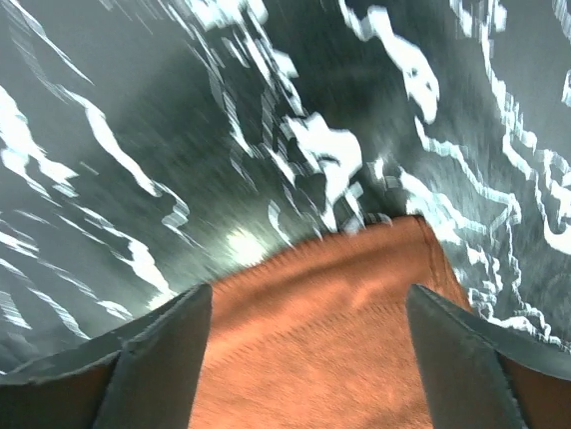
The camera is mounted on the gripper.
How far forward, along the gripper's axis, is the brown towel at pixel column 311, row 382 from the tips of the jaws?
~11 millimeters
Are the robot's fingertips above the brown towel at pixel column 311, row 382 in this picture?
yes
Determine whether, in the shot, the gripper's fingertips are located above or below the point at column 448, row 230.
below
